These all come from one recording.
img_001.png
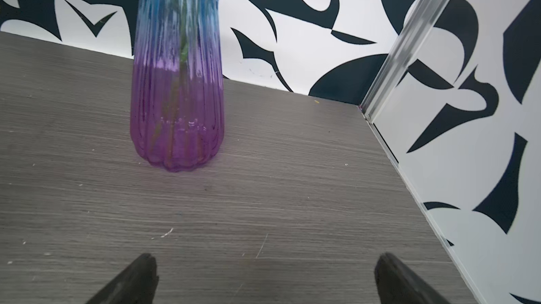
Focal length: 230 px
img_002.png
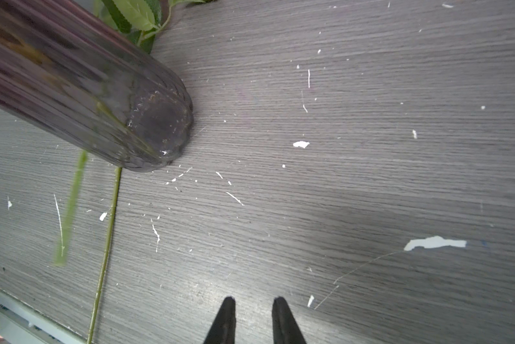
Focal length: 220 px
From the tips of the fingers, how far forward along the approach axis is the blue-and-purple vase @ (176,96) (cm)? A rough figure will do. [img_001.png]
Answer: Something like 15 centimetres.
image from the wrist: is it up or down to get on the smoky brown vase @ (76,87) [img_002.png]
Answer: Shift up, then it points at the smoky brown vase @ (76,87).
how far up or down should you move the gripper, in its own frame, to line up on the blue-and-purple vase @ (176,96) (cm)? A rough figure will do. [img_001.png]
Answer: Jog 2 centimetres up.
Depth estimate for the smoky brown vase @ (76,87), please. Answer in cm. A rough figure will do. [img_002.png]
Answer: The camera is 15 centimetres from the smoky brown vase @ (76,87).
